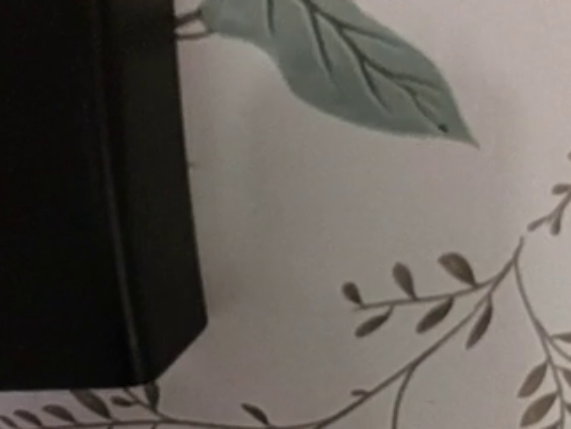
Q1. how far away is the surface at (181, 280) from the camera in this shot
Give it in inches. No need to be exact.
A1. 3 in.

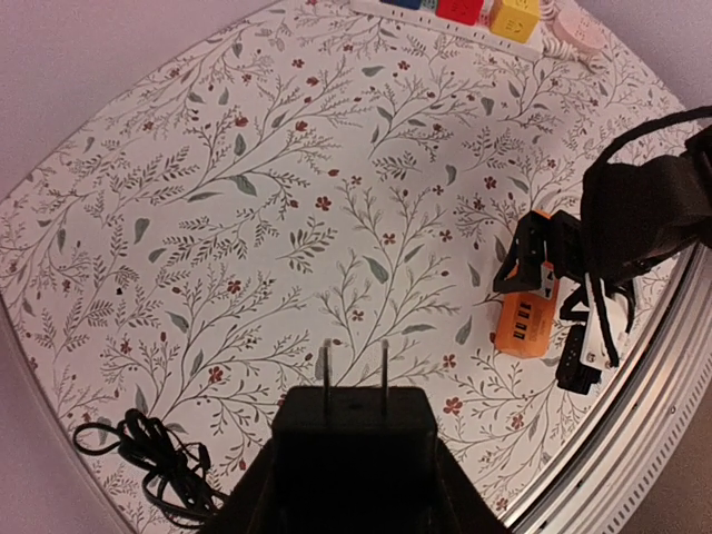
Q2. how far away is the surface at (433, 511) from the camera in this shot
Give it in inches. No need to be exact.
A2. 3 in.

